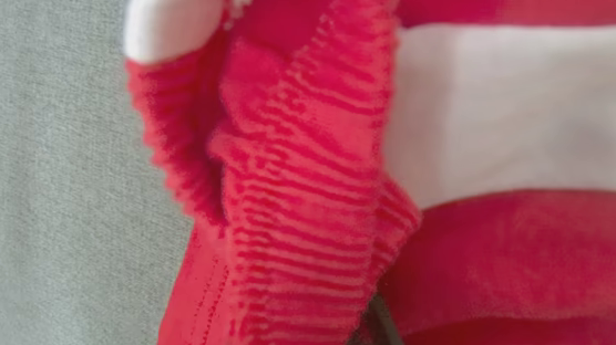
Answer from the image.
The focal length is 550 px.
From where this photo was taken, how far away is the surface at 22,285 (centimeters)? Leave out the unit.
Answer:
28.4
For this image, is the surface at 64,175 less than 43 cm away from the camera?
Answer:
yes
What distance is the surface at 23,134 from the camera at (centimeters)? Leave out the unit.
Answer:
26.5
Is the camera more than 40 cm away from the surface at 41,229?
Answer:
no
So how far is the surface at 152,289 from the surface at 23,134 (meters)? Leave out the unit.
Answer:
0.107
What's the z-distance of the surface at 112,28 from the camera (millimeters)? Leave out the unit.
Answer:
219
